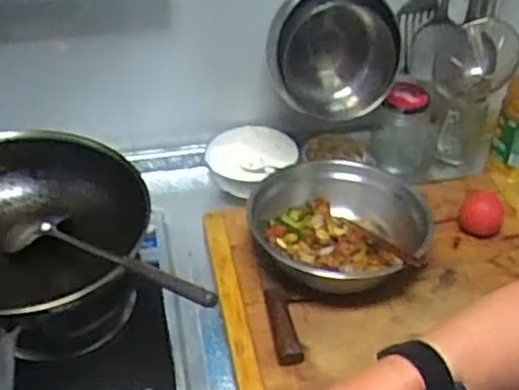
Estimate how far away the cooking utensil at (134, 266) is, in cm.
85.9
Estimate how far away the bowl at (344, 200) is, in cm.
97.3
